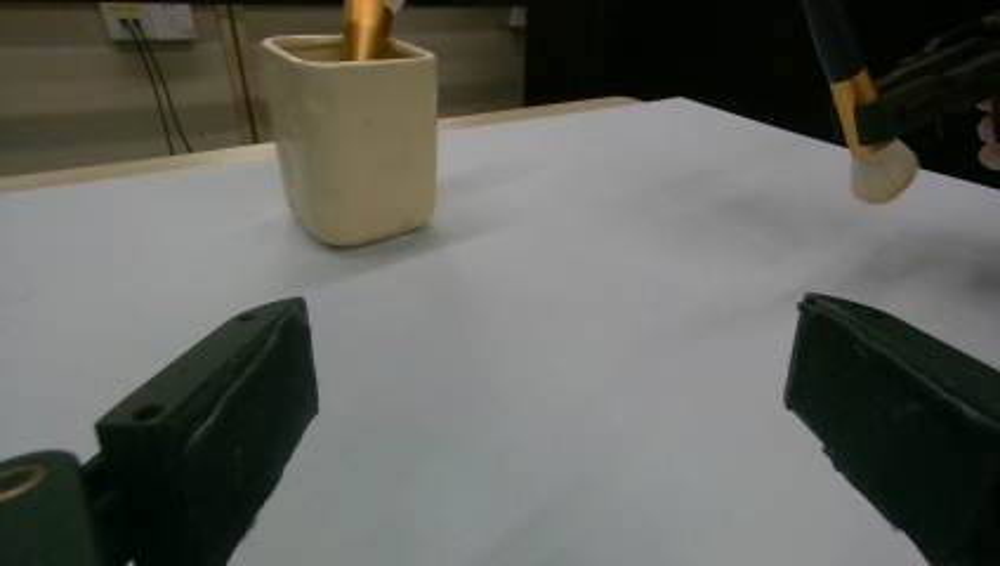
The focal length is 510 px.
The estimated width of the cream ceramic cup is 92 mm.
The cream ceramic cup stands 108 mm high.
